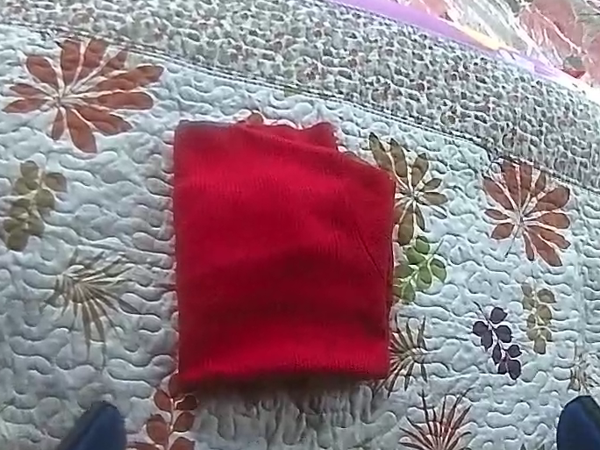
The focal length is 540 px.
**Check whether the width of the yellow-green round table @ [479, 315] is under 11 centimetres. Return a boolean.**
No yellow-green round table visible.

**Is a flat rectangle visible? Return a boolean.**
True

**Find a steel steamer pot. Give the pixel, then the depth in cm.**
Not in frame.

